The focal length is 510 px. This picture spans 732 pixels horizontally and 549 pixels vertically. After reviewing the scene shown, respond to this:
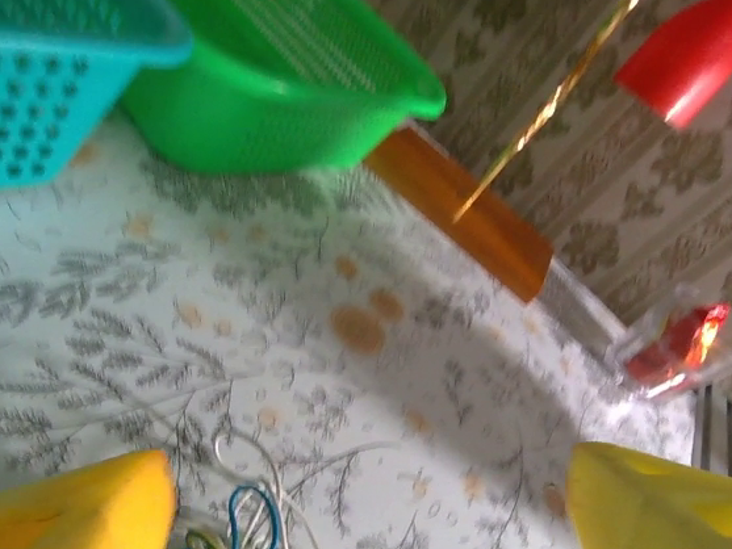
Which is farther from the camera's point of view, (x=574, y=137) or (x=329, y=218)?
(x=574, y=137)

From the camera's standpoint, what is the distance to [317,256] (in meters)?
0.352

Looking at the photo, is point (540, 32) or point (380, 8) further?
point (380, 8)

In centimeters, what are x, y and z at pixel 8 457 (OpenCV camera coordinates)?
(-12.7, 6.5, 17.7)

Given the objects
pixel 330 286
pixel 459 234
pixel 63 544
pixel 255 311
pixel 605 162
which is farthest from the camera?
pixel 605 162

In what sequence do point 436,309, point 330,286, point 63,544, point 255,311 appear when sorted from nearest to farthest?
point 63,544 → point 255,311 → point 330,286 → point 436,309

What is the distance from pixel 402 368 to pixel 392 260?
0.344ft

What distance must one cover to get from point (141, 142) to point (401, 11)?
0.482 metres

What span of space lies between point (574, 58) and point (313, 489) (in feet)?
1.841

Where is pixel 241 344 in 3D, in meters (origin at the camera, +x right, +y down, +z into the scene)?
(-0.065, 0.037, 0.267)

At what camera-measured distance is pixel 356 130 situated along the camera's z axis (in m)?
0.385

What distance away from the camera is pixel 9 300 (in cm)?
21.6

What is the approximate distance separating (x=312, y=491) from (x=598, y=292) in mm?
517

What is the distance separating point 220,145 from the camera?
314 millimetres

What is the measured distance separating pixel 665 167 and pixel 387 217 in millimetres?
340

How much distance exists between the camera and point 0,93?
0.633 feet

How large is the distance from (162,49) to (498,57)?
20.42 inches

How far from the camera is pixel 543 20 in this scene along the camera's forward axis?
59.6 cm

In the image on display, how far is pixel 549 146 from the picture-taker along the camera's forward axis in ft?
2.056

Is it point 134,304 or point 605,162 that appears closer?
point 134,304

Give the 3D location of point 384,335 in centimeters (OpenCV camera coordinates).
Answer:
(1.2, 4.0, 33.5)

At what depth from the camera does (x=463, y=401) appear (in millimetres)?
332

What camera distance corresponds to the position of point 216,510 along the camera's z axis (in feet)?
0.668
